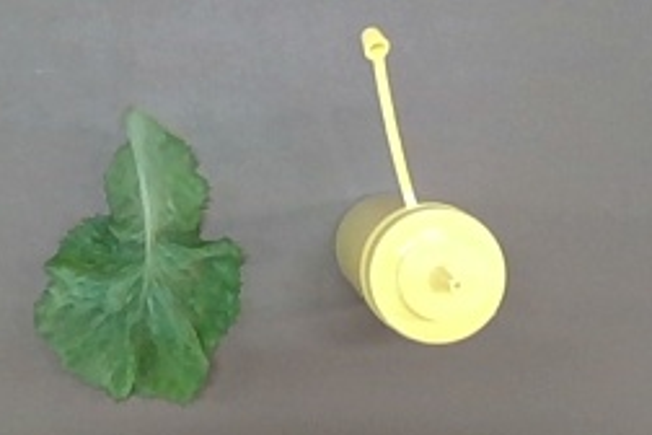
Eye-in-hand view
Measure the width of the lettuce leaf from the image. Measure in centimeters.
About 11.1 cm.
From the camera, how far is the lettuce leaf (centimeters)?
About 59.4 cm.
What's the camera depth reading for the yellow squeeze bottle (centimeters)?
About 43.8 cm.
